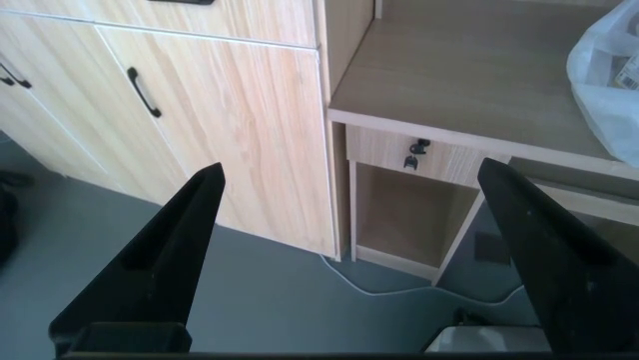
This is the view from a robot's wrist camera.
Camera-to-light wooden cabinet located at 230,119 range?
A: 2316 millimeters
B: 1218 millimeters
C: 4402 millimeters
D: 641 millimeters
D

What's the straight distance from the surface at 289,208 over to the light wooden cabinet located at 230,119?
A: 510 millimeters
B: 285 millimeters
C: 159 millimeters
B

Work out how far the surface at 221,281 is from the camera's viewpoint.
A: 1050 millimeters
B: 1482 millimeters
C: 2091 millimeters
A

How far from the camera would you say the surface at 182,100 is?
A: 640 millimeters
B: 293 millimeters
A

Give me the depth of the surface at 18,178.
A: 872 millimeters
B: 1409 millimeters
B

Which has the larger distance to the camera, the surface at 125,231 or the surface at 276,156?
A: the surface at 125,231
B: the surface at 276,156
A

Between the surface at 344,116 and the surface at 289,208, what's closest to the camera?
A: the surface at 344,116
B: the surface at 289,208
A

